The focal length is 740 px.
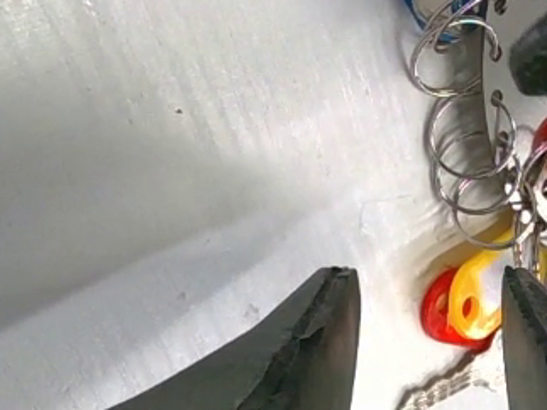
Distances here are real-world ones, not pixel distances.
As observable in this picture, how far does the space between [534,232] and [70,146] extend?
0.127m

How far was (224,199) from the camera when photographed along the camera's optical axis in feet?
0.529

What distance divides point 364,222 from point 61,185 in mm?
72

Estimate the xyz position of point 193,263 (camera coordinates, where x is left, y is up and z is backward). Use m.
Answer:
(0.016, -0.012, -0.161)

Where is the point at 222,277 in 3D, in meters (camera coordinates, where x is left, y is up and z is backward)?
(0.010, -0.016, -0.166)

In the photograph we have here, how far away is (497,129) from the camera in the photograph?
0.186m

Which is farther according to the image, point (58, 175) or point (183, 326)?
point (183, 326)

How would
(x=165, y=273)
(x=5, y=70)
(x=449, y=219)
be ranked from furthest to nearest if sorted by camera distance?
(x=449, y=219) → (x=165, y=273) → (x=5, y=70)

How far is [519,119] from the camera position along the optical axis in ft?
0.621

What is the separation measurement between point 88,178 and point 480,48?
0.330 ft

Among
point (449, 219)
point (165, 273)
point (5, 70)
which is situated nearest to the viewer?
point (5, 70)

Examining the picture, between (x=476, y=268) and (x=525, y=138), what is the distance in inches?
1.54

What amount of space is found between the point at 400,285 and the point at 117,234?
0.256ft

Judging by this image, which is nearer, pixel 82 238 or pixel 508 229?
pixel 82 238

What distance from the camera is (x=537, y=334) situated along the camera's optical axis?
9.9cm

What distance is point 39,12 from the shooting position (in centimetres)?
13.5

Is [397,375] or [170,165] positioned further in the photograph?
[397,375]

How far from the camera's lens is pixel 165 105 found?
150 mm

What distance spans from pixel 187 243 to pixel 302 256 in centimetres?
2.9

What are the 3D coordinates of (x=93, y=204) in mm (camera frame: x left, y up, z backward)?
(32, 0, -147)

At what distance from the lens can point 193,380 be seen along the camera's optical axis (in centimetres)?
9.2

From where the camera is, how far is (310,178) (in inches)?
6.74

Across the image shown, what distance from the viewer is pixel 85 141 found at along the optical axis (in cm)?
14.4
